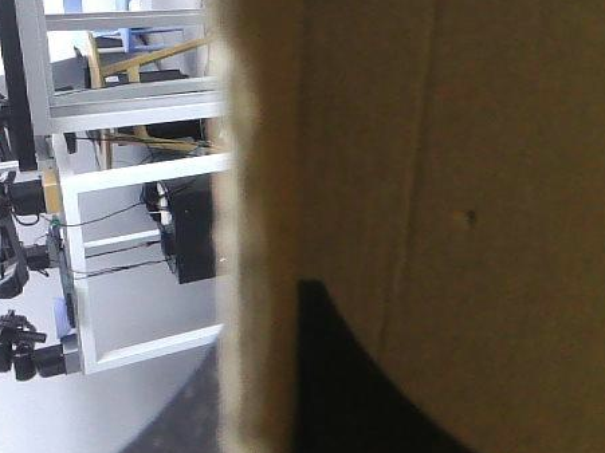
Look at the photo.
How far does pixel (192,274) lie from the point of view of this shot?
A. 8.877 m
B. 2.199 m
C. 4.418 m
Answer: B
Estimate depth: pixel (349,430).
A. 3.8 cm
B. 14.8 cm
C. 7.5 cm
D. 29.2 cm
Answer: C
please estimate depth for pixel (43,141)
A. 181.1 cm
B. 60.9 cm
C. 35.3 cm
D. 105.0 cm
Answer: A
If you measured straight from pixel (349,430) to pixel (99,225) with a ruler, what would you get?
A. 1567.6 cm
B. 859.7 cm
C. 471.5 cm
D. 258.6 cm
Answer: D
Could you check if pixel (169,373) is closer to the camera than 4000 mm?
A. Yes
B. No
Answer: A
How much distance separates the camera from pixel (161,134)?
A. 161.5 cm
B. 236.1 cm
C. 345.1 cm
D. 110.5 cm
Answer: C
